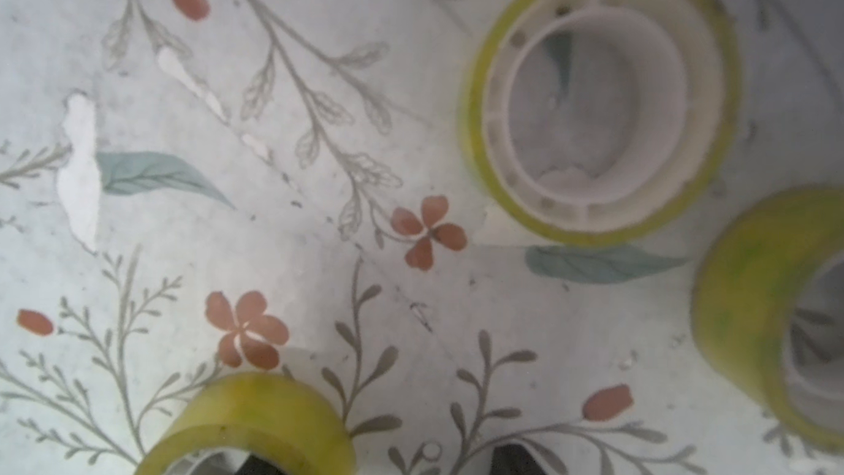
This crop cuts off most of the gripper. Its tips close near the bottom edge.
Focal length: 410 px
Lining my fingers up with the tape roll at <836, 301> takes a sideways move of 0.091 m right.
Seen from the hand camera, aiming at the tape roll at <836, 301> calls for a shift up.
For the fingertips to be even with the tape roll at <836, 301>, the arm must advance 0.008 m.
